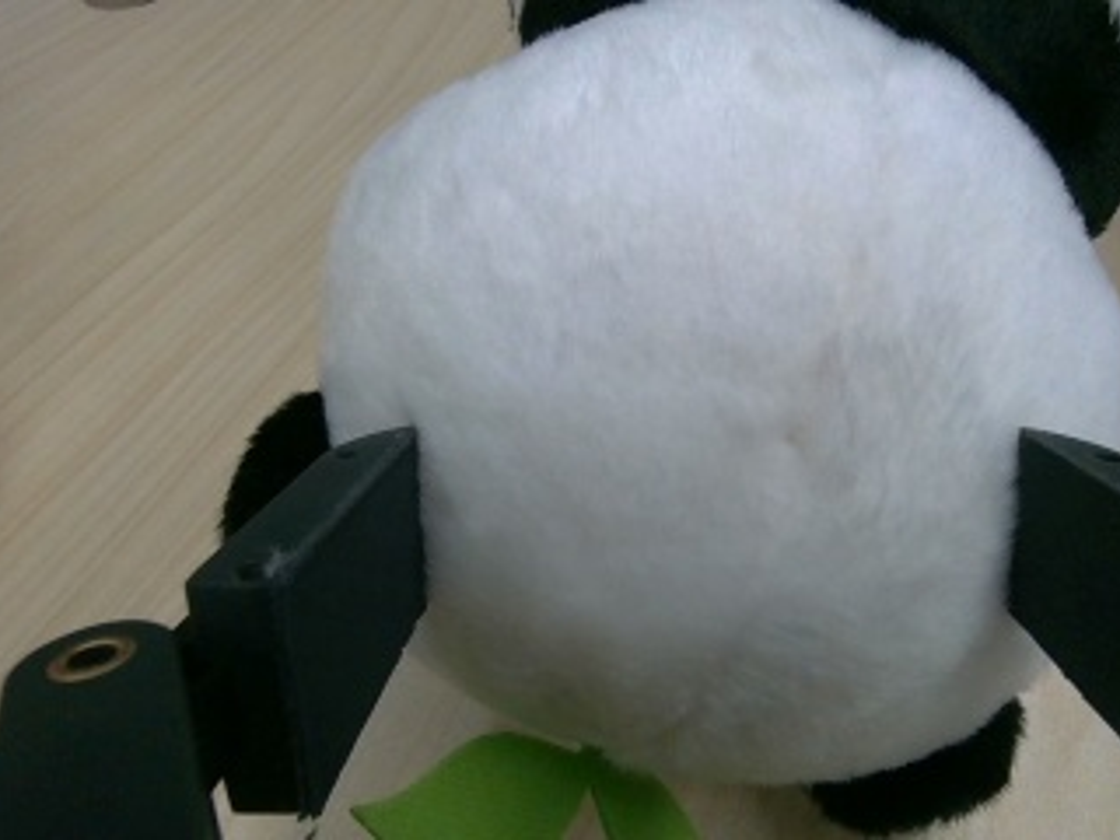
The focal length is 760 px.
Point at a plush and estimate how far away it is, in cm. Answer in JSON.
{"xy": [729, 351], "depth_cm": 7.9}
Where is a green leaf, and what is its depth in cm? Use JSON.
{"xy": [502, 789], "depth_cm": 15.1}
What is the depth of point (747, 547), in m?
0.08
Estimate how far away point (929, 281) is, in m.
0.08
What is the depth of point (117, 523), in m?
0.20
